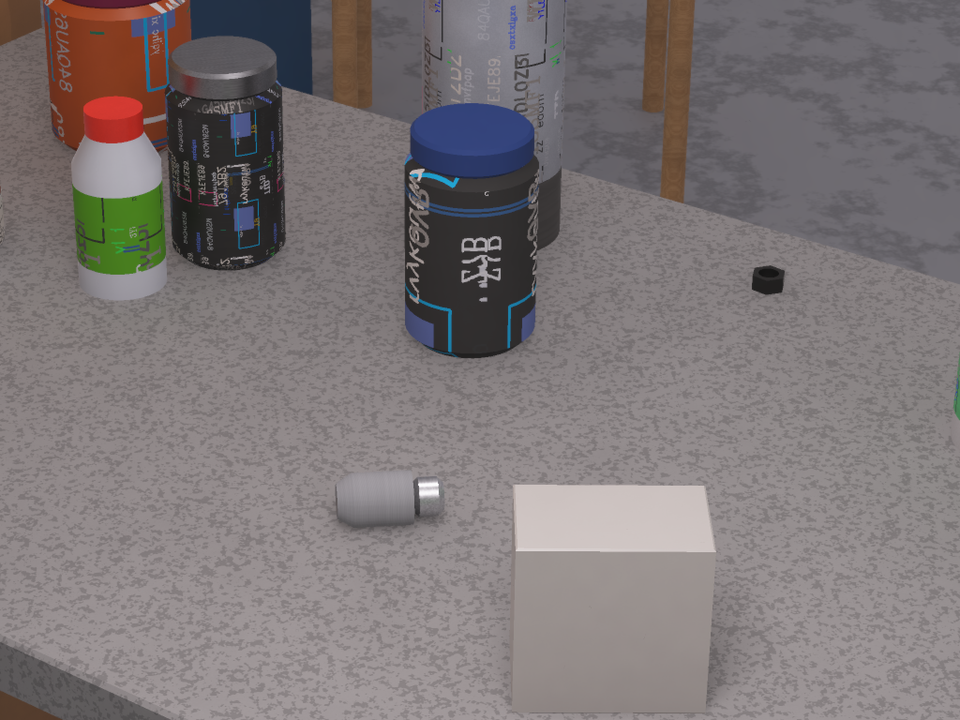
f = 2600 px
As seen in the photo, which lies farther from the camera: the nut near x=768, y=279 or the plug near x=387, y=498?
Answer:
nut
i need the depth for the bottle near x=118, y=203
Use meters. Leave out the unit.
Answer:
1.32
Relative to the camera, is the spot at x=774, y=705 farther off than the spot at x=497, y=14? (Y/N)
Answer:
N.
